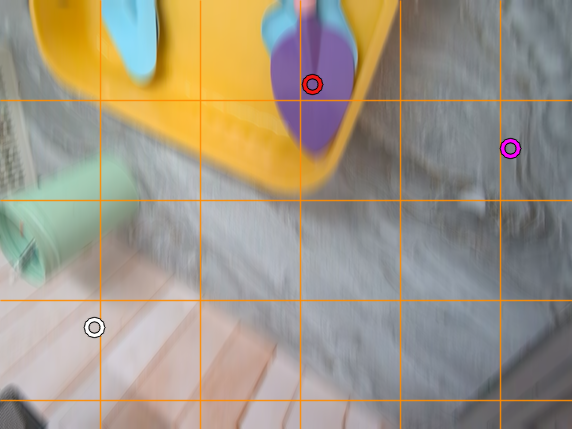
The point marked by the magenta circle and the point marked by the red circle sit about 16 cm from each other.
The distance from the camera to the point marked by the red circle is 29 cm.
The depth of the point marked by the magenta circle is 29 cm.
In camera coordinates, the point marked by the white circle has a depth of 49 cm.
